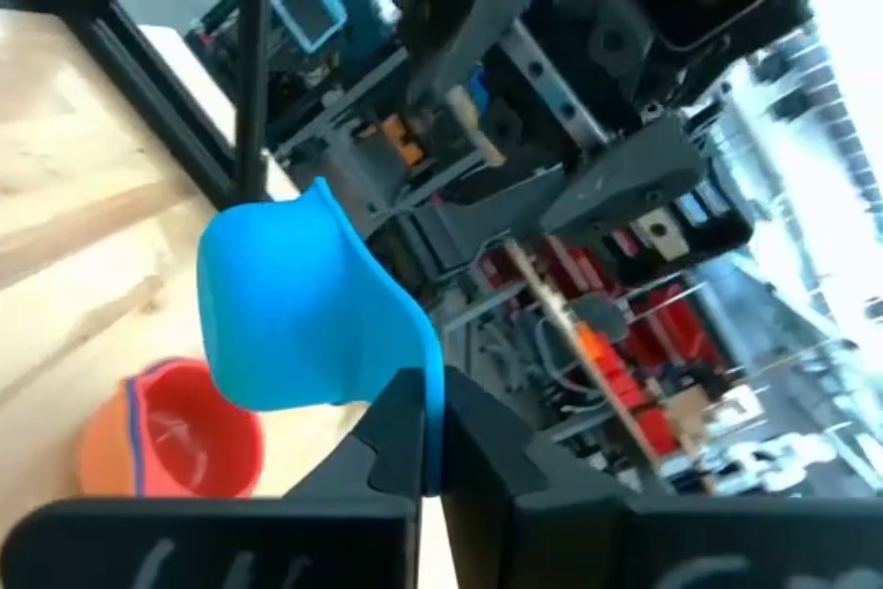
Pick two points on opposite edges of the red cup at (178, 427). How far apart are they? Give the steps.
Physical size ≈ 8.5 cm
Endpoints: (87, 427), (260, 427)
Size in the image = 260 - 87 = 173 px
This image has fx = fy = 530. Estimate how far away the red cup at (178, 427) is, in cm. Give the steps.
Depth = focal length · physical size / size in the image = 530 · 8.5 / 173 = 26.0 cm
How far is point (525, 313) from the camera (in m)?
3.649
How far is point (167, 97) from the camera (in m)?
0.498
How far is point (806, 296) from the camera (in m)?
3.848
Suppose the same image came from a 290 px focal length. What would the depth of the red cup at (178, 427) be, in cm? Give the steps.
Depth = focal length · physical size / size in the image = 290 · 8.5 / 173 = 14.2 cm
